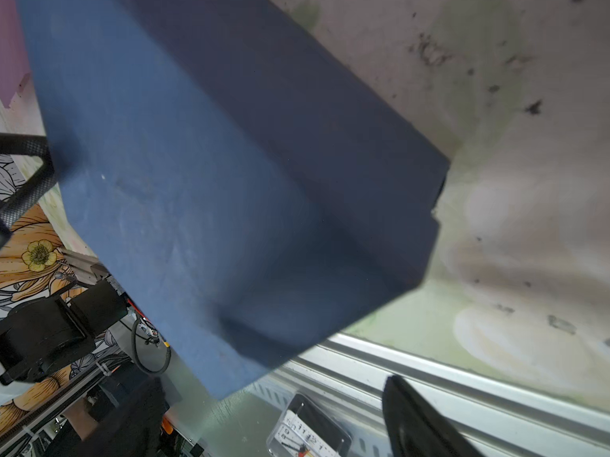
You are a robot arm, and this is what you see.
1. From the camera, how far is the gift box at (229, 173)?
71 mm
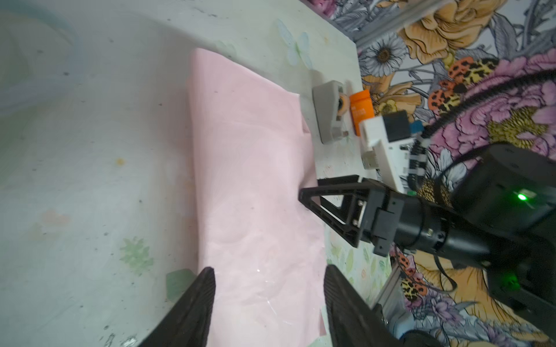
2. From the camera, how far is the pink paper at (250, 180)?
182 mm
